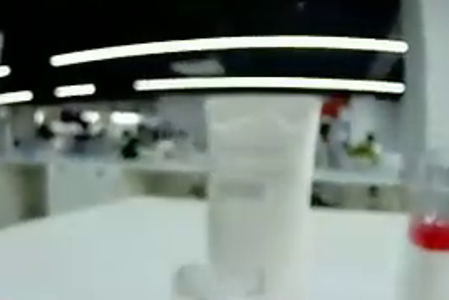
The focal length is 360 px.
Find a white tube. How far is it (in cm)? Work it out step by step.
Pixel: (263, 138)
Endpoints: (208, 213), (307, 213)
Size in pixels = 307 - 208 = 99 px
Actual size: about 4.9 cm
Depth = focal length * actual size / size in pixels = 360 * 4.9 / 99 = 17.8 cm
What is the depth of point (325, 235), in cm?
67.1
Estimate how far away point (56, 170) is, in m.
2.762
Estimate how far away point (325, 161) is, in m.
3.431
